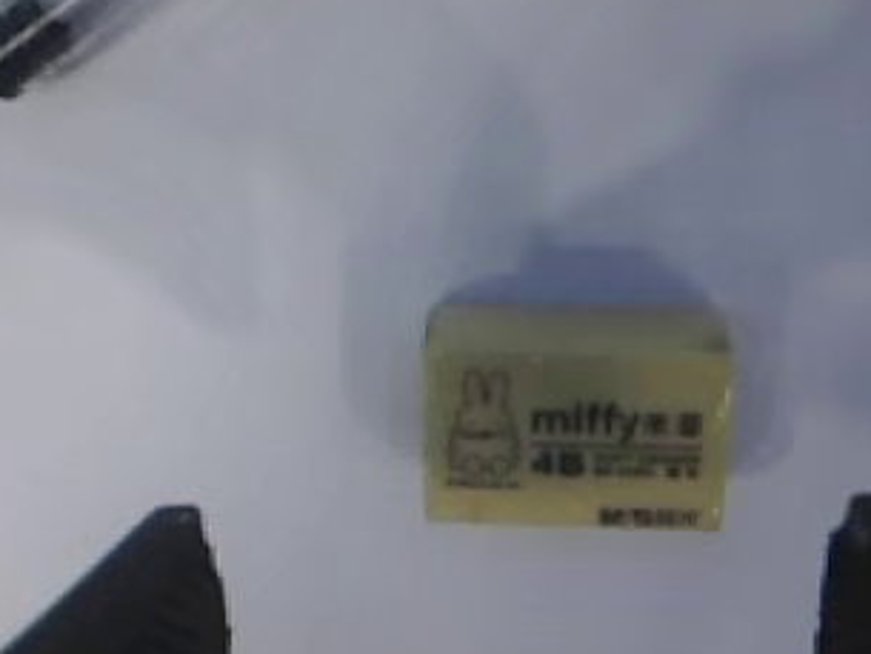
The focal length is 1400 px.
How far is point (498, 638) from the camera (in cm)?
16.8
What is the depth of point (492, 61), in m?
0.14
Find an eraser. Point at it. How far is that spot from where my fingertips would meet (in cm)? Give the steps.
Where the fingertips would meet: at (511, 542), depth ≈ 12.1 cm
Eraser: at (578, 421), depth ≈ 14.4 cm
Forward = object depth − fingertip depth = 14.4 − 12.1 = 2.3 cm
Right of the fingertips ≈ 0.7 cm
Down from the fingertips ≈ -0.8 cm
Straight-line distance = √(forward² + right² + down²) = √(2.3² + 0.7² + (-0.8)²) = 2.5 cm
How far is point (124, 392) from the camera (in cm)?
15.9
